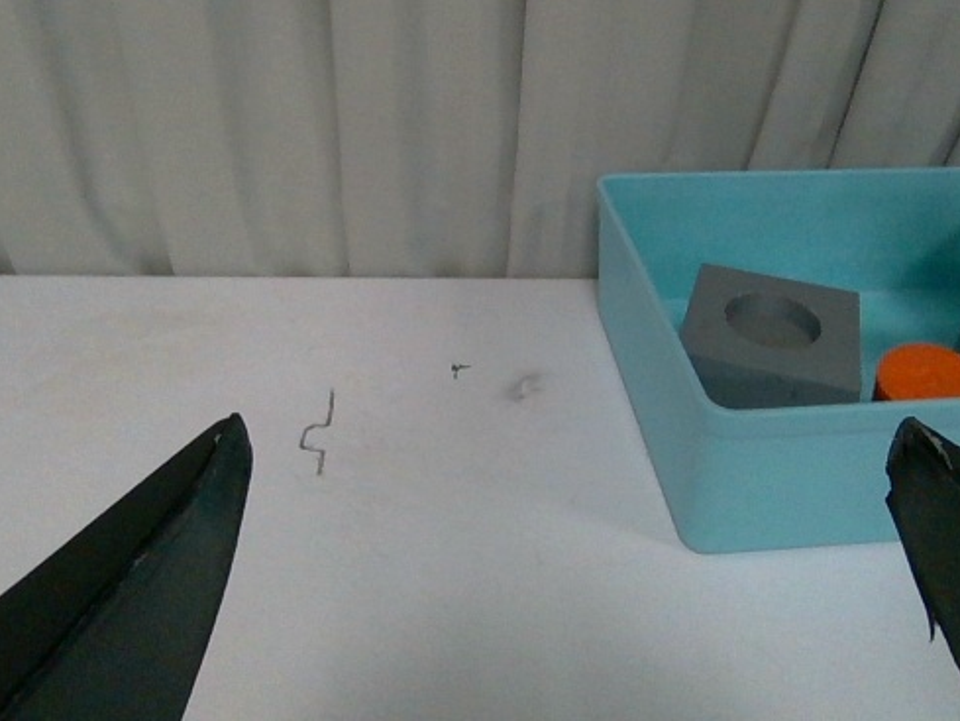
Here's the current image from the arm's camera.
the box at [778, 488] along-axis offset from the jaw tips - 18.2 centimeters
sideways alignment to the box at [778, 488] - 12.8 centimeters to the right
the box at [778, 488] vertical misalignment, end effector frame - 20.1 centimeters down
